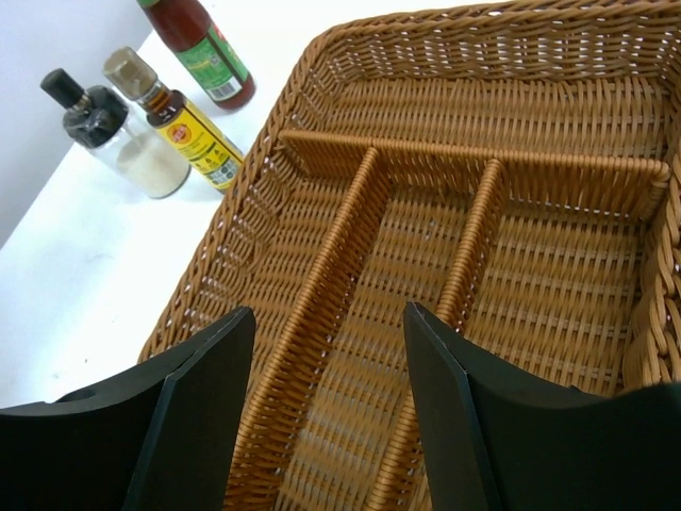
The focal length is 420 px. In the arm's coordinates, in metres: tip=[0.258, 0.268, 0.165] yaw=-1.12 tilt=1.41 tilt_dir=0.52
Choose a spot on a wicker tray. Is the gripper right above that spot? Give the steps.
Wicker tray: at (471, 162)
Going straight down, the gripper lands at: (422, 392)
Error right in the picture ≈ 0.057 m
Error up in the picture ≈ 0.125 m
Picture right, in the arm's axes = (cos(yaw), sin(yaw)) = (cos(-1.12), sin(-1.12)) = (0.436, -0.900)
Picture up, in the arm's axes = (-sin(yaw), cos(yaw)) = (0.900, 0.436)
Move = error right * picture right + error up * picture up = 0.057 * (0.436, -0.900) + 0.125 * (0.900, 0.436) = (0.137, 0.003) m
Target = tip + move = (0.258, 0.268) + (0.137, 0.003) = (0.395, 0.271) m
Length of the move = sqrt(0.137^2 + 0.003^2) = 0.137 m
Lined up (within 0.02 m)? 0.137 >= 0.02, so no
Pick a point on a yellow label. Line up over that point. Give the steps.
Yellow label: at (189, 133)
Going straight down, the gripper lands at: (422, 392)
Error right in the picture ≈ -0.152 m
Error up in the picture ≈ 0.206 m
Picture right, in the arm's axes = (cos(yaw), sin(yaw)) = (cos(-1.12), sin(-1.12)) = (0.436, -0.900)
Picture up, in the arm's axes = (-sin(yaw), cos(yaw)) = (0.900, 0.436)
Move = error right * picture right + error up * picture up = -0.152 * (0.436, -0.900) + 0.206 * (0.900, 0.436) = (0.119, 0.227) m
Target = tip + move = (0.258, 0.268) + (0.119, 0.227) = (0.377, 0.495) m
Length of the move = sqrt(0.119^2 + 0.227^2) = 0.256 m
Lined up already (within 0.02 m)? 0.256 >= 0.02, so no
